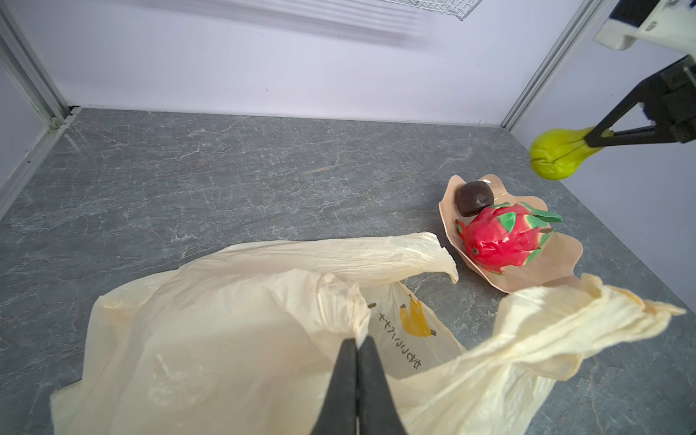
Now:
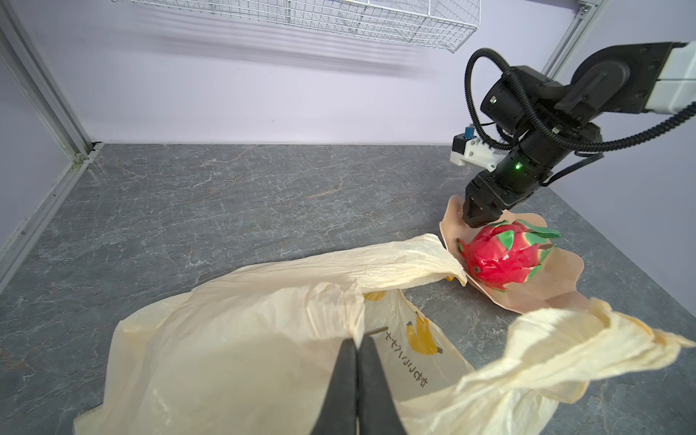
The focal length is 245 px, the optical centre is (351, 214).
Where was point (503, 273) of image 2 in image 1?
[501, 256]
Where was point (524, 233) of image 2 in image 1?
[526, 215]
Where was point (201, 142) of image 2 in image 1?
[188, 110]
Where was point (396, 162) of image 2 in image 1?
[395, 140]
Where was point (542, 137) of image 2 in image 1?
moved
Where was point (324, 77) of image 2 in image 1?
[322, 43]
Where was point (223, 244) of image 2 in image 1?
[212, 218]
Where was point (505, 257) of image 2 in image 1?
[505, 239]
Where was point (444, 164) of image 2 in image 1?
[445, 144]
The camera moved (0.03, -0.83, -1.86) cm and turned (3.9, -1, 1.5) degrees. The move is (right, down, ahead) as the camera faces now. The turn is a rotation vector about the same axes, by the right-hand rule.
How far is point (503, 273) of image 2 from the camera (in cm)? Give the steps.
Match in image 1: (501, 256)
Lens distortion: small
Corrected for the turn = (501, 256) rotated by (-3.9, 1, -1.5) degrees = (510, 270)
Disparity in x = 510 - 503 = 7 px, too small to triangulate
Depth ≈ 37.7 cm
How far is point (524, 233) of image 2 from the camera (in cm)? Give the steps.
Match in image 1: (526, 215)
Lens distortion: small
Corrected for the turn = (526, 215) rotated by (-3.9, 1, -1.5) degrees = (533, 227)
Disparity in x = 533 - 524 = 9 px, too small to triangulate
Depth ≈ 38.1 cm
